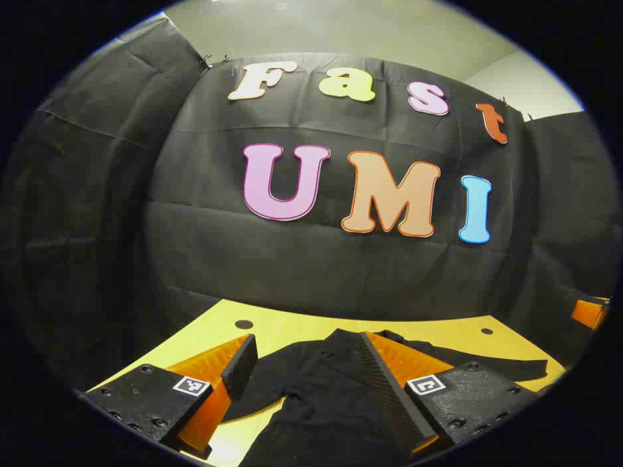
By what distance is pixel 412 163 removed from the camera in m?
0.666

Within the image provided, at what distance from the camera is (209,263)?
2.220ft

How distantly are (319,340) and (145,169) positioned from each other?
36.96 inches

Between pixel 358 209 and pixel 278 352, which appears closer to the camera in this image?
pixel 278 352

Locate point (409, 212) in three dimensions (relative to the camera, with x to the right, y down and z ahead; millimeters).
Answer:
(345, -84, 675)

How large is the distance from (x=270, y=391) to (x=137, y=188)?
0.864 metres

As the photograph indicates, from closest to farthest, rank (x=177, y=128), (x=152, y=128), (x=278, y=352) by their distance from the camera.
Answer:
(x=278, y=352), (x=152, y=128), (x=177, y=128)

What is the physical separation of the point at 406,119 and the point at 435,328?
2.953ft

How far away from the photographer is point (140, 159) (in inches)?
22.48

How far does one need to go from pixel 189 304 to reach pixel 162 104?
3.198 ft

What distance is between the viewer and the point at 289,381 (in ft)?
1.028

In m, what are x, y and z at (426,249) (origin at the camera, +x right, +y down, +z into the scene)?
(0.420, 0.065, 0.683)

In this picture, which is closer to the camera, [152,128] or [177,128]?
[152,128]

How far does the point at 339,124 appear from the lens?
68.0cm

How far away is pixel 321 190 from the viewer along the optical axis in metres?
0.684

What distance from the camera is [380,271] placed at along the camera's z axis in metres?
0.685

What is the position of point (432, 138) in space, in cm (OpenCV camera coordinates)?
(48.7, -43.2, 66.1)

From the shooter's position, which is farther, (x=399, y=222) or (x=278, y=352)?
(x=399, y=222)

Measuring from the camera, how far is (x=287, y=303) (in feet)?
2.240

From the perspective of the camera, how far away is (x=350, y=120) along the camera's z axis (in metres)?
0.679

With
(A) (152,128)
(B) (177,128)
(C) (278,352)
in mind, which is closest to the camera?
(C) (278,352)

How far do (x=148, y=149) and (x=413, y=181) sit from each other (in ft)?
3.428

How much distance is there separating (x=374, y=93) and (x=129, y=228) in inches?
45.56
